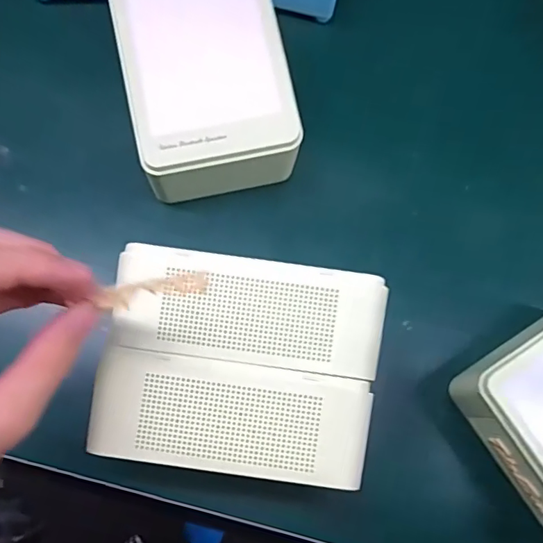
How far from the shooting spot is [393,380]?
359 millimetres

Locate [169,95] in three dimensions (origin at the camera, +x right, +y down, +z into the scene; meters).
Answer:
(-0.067, -0.109, 0.344)

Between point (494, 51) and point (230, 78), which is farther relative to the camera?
point (494, 51)

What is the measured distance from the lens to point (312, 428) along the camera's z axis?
240 mm

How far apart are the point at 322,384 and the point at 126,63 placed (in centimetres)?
24.7

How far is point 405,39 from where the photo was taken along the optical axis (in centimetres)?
43.8

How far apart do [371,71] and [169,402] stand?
30.9 centimetres

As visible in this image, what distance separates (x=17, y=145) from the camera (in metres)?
0.38

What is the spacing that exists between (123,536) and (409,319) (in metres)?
0.32

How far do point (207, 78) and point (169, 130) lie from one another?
0.143 feet

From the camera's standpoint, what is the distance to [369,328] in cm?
25.8

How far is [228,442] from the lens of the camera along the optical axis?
9.51 inches

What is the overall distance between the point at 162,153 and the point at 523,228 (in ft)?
0.85

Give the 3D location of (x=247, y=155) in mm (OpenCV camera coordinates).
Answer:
(-16, -71, 339)

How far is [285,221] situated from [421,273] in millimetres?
104

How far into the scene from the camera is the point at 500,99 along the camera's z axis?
16.47 inches

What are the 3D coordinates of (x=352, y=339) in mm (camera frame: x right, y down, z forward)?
(40, 36, 253)

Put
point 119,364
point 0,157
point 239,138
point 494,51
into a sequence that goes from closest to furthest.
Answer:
point 119,364 < point 239,138 < point 0,157 < point 494,51

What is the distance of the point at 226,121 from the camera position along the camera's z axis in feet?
1.12

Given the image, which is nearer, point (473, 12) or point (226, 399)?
point (226, 399)

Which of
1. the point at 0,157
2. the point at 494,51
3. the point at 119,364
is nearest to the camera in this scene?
the point at 119,364

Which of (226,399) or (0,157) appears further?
(0,157)

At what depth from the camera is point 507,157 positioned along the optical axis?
1.321ft
